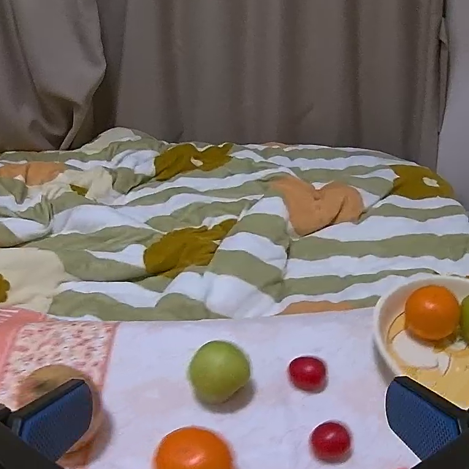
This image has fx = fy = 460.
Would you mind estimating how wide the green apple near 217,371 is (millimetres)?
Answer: approximately 54 mm
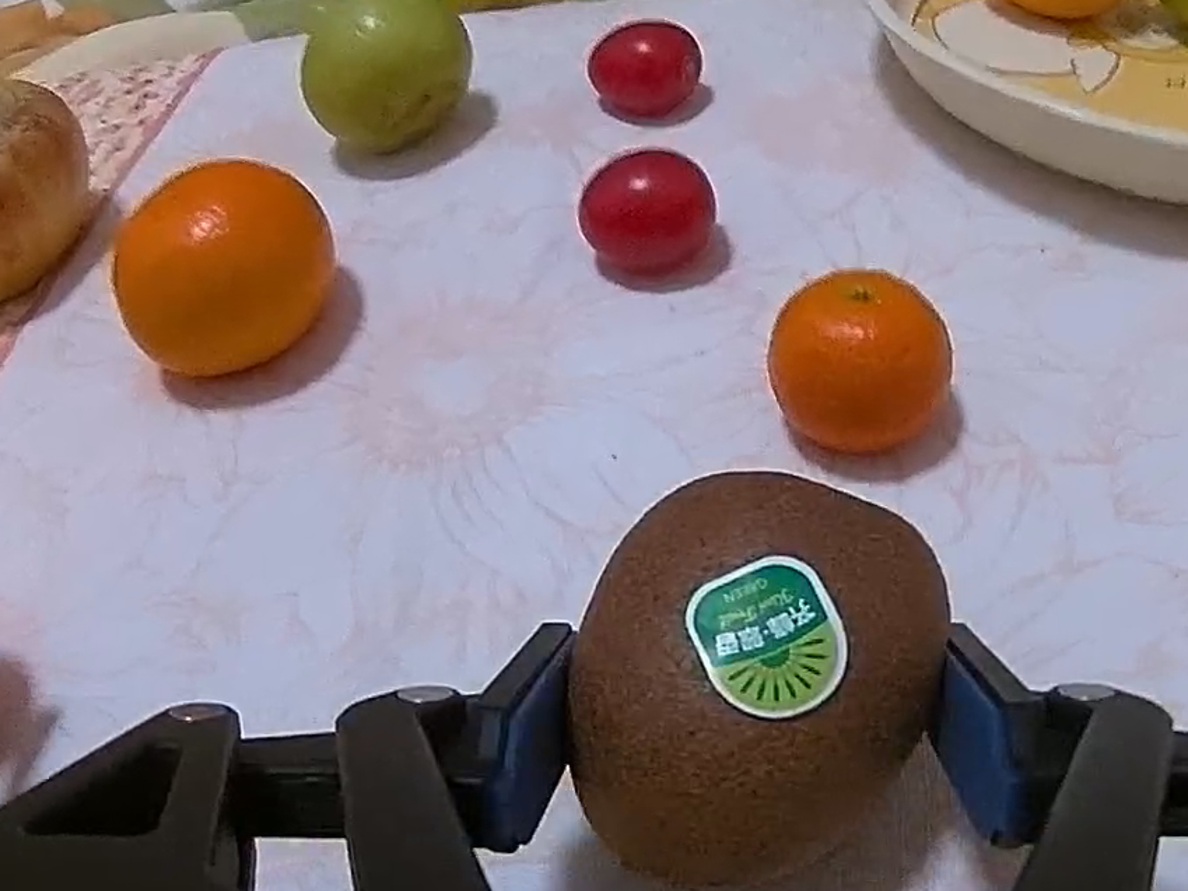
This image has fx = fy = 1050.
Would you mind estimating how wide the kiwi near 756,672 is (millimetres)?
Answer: approximately 44 mm
